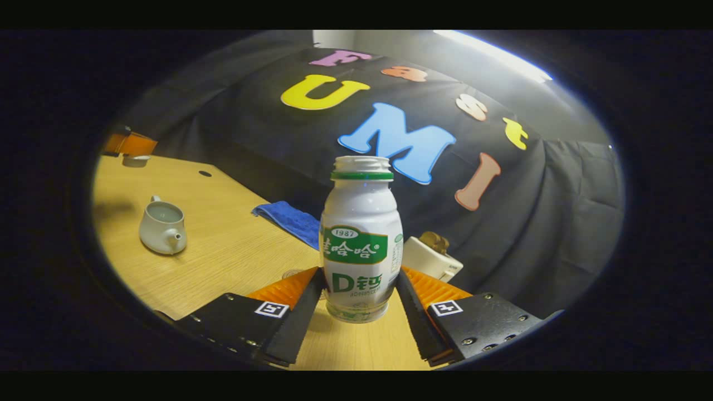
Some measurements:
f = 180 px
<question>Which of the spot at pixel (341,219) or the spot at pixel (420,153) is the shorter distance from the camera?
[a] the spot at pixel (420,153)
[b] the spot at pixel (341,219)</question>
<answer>[b]</answer>
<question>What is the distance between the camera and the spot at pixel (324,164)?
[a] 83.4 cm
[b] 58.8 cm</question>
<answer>[b]</answer>
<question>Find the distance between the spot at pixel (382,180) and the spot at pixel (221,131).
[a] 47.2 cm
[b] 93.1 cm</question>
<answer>[b]</answer>
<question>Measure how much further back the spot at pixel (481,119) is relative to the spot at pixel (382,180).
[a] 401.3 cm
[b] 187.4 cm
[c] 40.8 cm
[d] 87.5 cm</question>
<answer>[c]</answer>
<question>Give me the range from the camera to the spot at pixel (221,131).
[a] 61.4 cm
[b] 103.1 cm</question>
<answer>[a]</answer>
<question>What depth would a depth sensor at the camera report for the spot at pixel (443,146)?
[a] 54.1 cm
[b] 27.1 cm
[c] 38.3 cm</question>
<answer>[a]</answer>
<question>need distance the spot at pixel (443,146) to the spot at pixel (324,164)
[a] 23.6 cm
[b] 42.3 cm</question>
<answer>[b]</answer>
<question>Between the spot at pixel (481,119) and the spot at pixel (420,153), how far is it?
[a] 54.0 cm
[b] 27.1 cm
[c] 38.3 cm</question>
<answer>[c]</answer>
